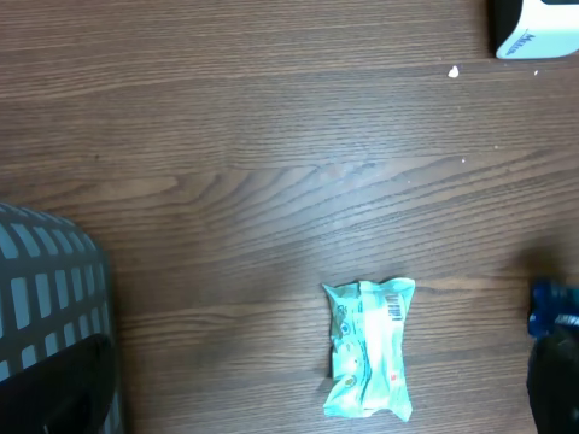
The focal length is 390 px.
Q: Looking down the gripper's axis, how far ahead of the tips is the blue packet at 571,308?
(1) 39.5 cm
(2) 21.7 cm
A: (2)
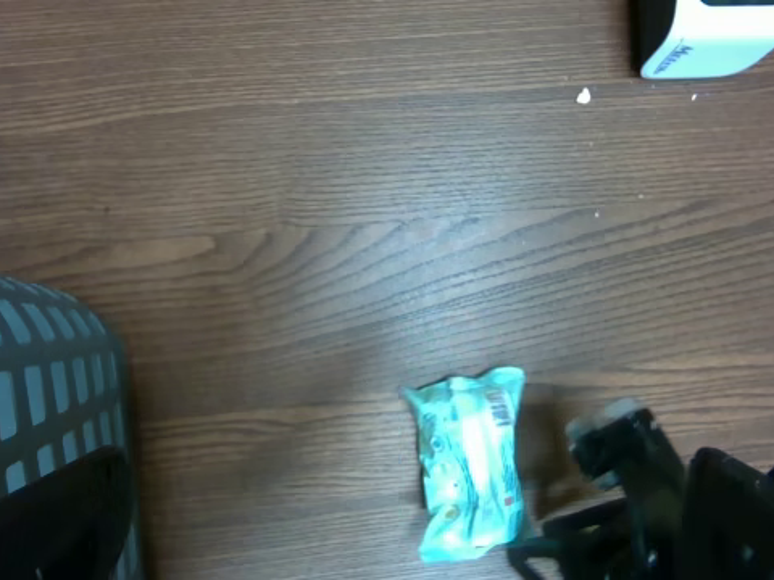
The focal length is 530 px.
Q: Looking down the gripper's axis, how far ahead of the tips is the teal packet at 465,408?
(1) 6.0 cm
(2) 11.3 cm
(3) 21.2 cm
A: (3)
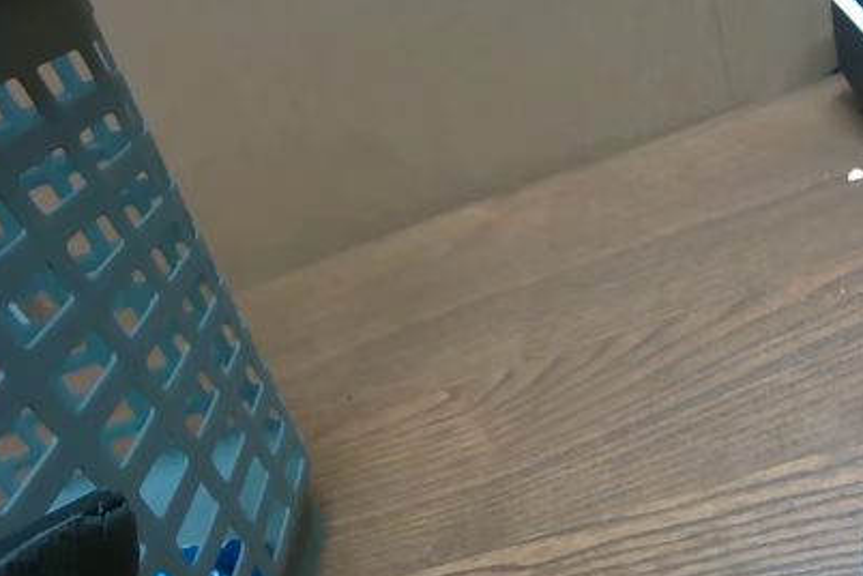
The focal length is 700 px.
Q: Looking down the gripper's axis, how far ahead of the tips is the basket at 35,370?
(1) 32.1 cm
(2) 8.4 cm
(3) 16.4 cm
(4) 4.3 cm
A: (2)
